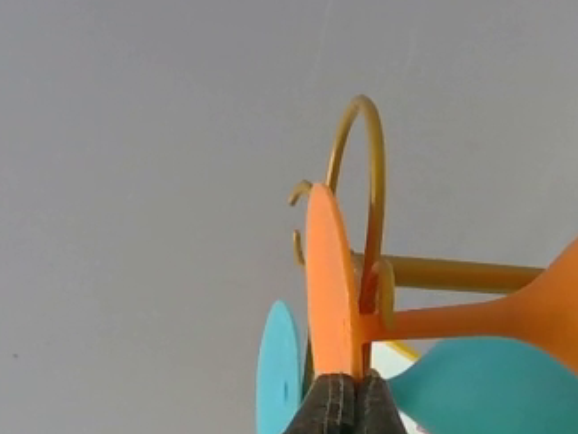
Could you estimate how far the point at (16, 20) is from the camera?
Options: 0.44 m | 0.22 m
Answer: 0.44 m
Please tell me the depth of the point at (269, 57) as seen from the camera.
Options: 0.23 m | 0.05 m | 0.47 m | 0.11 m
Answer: 0.47 m
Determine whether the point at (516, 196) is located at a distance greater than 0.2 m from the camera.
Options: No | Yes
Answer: Yes
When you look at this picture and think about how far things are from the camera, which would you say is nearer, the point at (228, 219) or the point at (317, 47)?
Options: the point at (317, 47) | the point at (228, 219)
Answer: the point at (317, 47)
